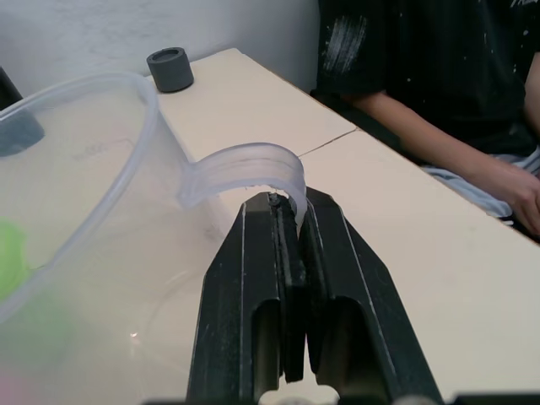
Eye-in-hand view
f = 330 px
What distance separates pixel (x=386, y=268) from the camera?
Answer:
Around 6 cm.
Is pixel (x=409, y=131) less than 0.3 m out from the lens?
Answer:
nope
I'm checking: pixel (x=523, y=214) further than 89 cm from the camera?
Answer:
nope
